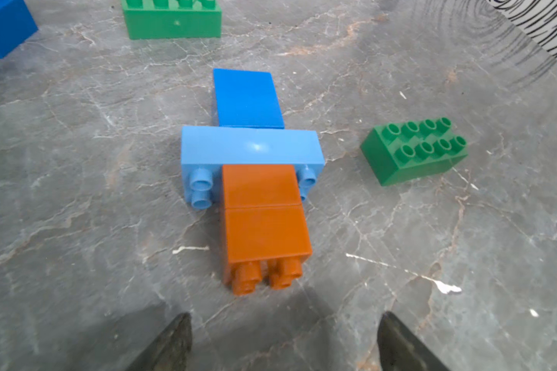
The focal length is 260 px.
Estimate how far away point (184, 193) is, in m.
0.130
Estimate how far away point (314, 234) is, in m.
0.136
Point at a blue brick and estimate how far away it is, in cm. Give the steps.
Pixel: (248, 107)
Edges: (216, 97), (277, 99)
Size in pixels = √((277 − 216)² + (99 − 97)²) = 61 px
Physical size ≈ 3.1 cm
Distance = focal length × physical size ÷ size in pixels = 260 × 3.1 ÷ 61 = 13.2 cm
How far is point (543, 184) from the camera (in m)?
0.210
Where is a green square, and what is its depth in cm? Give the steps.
Pixel: (168, 9)
Edges: (122, 7), (220, 7)
Size in pixels = 220 − 122 = 98 px
Physical size ≈ 6.3 cm
Distance = focal length × physical size ÷ size in pixels = 260 × 6.3 ÷ 98 = 16.7 cm
